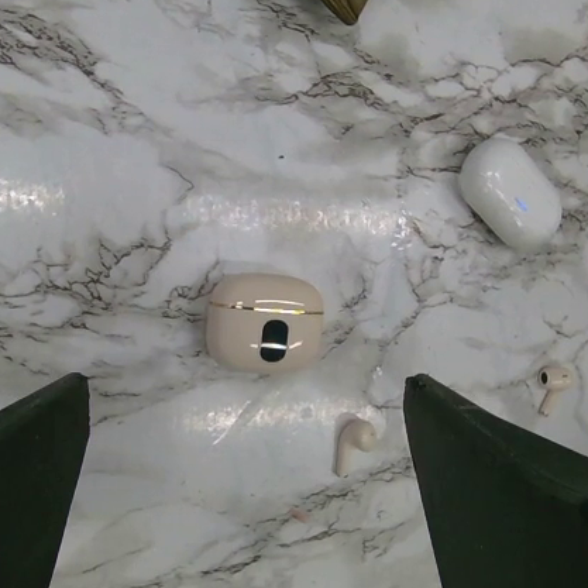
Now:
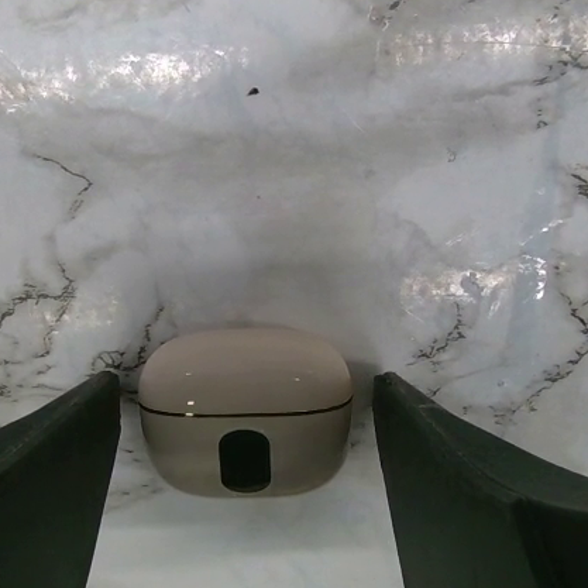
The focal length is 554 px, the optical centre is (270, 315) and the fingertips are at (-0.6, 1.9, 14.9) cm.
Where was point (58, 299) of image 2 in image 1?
[159, 249]
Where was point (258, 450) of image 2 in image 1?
[282, 333]
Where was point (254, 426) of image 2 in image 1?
[282, 318]
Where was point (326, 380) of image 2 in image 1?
[315, 299]
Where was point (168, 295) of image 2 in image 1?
[223, 255]
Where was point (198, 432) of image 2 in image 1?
[253, 319]
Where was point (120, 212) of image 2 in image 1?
[206, 204]
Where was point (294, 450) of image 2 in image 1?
[299, 334]
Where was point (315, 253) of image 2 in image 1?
[299, 242]
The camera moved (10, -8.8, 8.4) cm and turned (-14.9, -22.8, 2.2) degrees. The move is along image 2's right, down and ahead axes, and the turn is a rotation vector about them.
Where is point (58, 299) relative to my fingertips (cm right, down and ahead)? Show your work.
Same point in image 1: (159, 249)
Lens distortion: small
Corrected for the turn = (159, 249) rotated by (14.9, 22.8, -2.2) degrees = (378, 93)
Disparity in x = 378 - 58 = 320 px
Pixels from centre = 378 - 270 = 108 px
Depth = (focal length * move right - pixels from centre * move ahead) / disparity = (554 * 10 - 108 * 8.4) / 320 = (5540 - 907.2) / 320 = 4632.8 / 320 = 14.5 cm
Right of the camera = (x - centre x) * depth / focal length = (58 - 270) * 14.5 / 554 = -5.5 cm
Down from the camera = (y - centre y) * depth / focal length = (299 - 315) * 14.5 / 554 = -0.4 cm
Offset = (right, down, depth) - fingertips = (-5.5, -0.4, 14.5) - (-0.6, 1.9, 14.9) = (-4.9, -2.3, -0.4) cm
Between the fingers? no
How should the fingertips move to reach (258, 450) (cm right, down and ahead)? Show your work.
Same point in image 1: (282, 333)
Lens distortion: small
Corrected for the turn = (282, 333) rotated by (14.9, 22.8, -2.2) degrees = (520, 174)
Disparity in y = 174 - 450 = -276 px
Pixels from centre = 174 - 315 = -141 px
Depth = (focal length * move down - pixels from centre * move ahead) / disparity = (554 * (-8.8) - (-141) * 8.4) / (-276) = (-4875.2 - (-1184.4)) / (-276) = -3690.8 / (-276) = 13.4 cm
Right of the camera = (x - centre x) * depth / focal length = (258 - 270) * 13.4 / 554 = -0.3 cm
Down from the camera = (y - centre y) * depth / focal length = (450 - 315) * 13.4 / 554 = 3.3 cm
Offset = (right, down, depth) - fingertips = (-0.3, 3.3, 13.4) - (-0.6, 1.9, 14.9) = (0.3, 1.4, -1.5) cm
Between the fingers? yes
